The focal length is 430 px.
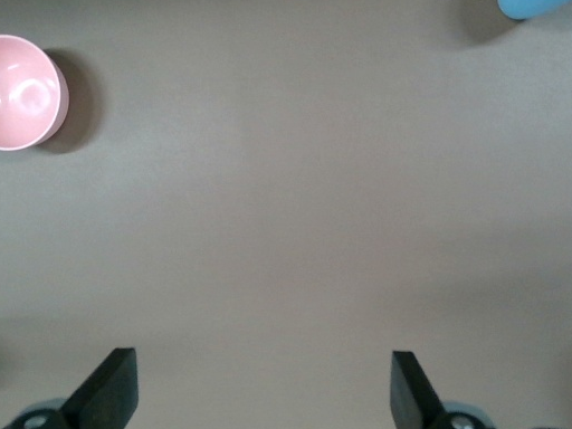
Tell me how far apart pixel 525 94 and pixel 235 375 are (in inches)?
20.41

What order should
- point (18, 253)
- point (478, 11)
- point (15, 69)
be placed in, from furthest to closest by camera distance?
1. point (18, 253)
2. point (15, 69)
3. point (478, 11)

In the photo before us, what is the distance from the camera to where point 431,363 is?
1.848 feet

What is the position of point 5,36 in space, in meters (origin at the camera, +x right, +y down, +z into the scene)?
(-0.330, -0.209, 0.506)

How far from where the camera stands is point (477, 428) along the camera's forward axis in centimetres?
10.2

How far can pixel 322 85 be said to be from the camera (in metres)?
0.534

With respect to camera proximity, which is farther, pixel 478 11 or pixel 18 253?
pixel 18 253

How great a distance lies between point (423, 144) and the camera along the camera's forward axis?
53.2 cm

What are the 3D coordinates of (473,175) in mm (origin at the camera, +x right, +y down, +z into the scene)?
(233, -48, 531)

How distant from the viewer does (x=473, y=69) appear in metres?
0.517

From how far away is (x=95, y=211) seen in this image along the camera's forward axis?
1.895 ft

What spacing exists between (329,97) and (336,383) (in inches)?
14.70

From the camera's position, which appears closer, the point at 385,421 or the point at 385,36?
the point at 385,36

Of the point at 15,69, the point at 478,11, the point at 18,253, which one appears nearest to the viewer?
the point at 478,11

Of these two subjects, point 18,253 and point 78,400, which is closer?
point 78,400

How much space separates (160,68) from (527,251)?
52.1 centimetres

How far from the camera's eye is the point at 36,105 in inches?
22.09

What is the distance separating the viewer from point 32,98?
1.837 feet

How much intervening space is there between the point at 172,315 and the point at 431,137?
0.409m

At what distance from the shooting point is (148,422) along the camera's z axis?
0.607 meters

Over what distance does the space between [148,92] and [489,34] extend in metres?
0.431

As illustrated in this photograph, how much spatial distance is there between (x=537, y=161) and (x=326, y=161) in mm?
261

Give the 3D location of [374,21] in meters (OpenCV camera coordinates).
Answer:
(0.109, -0.237, 0.520)
